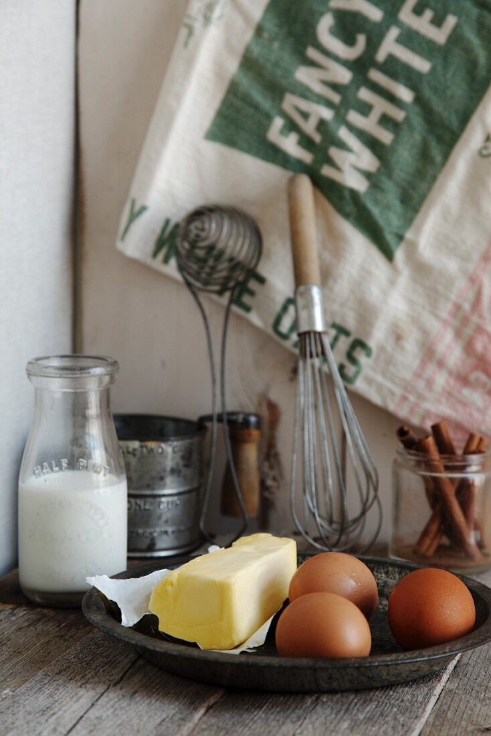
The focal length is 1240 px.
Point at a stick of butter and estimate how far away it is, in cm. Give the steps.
Position in the image: (225, 591)
Edges: (159, 627), (296, 555)
Size in pixels = √((296 - 159)² + (627 - 555)²) = 155 px
Real size ≈ 7.7 cm
Distance from the camera = focal length × real size / size in pixels = 1240 × 7.7 / 155 = 61.6 cm
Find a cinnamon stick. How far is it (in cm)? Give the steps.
Position in the image: (437, 515)
Edges: (429, 557), (445, 422)
Size in pixels = √((445 - 429)² + (557 - 422)²) = 136 px
Real size ≈ 8.5 cm
Distance from the camera = focal length × real size / size in pixels = 1240 × 8.5 / 136 = 77.5 cm
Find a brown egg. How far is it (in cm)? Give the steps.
Position in the image: (322, 627)
Edges: (277, 625), (369, 630)
Size in pixels = √((369 - 277)² + (630 - 625)²) = 92 px
Real size ≈ 4.4 cm
Distance from the camera = focal length × real size / size in pixels = 1240 × 4.4 / 92 = 59.3 cm
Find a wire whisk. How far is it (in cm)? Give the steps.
Position in the image: (324, 413)
Edges: (294, 177), (342, 548)
Size in pixels = √((342 - 294)² + (548 - 177)²) = 374 px
Real size ≈ 24.7 cm
Distance from the camera = focal length × real size / size in pixels = 1240 × 24.7 / 374 = 81.9 cm
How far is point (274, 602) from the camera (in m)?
0.641
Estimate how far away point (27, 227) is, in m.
0.784
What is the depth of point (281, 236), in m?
0.828
